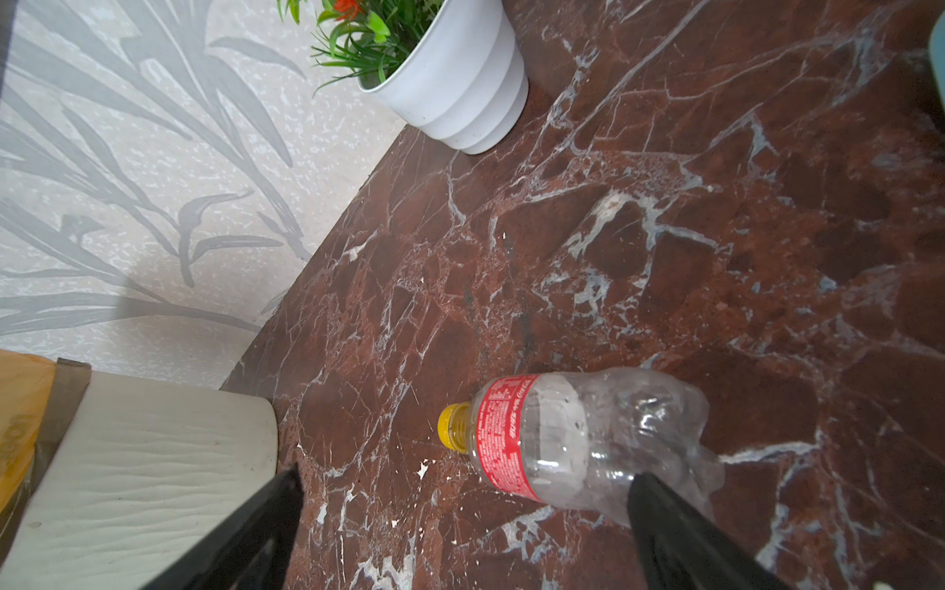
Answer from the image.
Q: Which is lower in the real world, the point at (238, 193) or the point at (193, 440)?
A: The point at (193, 440).
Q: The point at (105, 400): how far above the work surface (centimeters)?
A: About 18.2 centimeters.
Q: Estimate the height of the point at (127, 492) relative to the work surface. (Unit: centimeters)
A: About 14.4 centimeters.
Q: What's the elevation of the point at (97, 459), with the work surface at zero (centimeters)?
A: About 17.4 centimeters.
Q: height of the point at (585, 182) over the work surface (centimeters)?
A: About 0.0 centimeters.
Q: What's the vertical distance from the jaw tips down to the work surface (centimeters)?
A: About 12.9 centimeters.
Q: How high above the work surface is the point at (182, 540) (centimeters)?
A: About 8.5 centimeters.
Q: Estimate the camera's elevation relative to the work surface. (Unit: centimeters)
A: About 20.8 centimeters.
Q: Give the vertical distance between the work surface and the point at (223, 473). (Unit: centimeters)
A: About 6.3 centimeters.
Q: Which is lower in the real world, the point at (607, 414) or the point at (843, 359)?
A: The point at (843, 359).
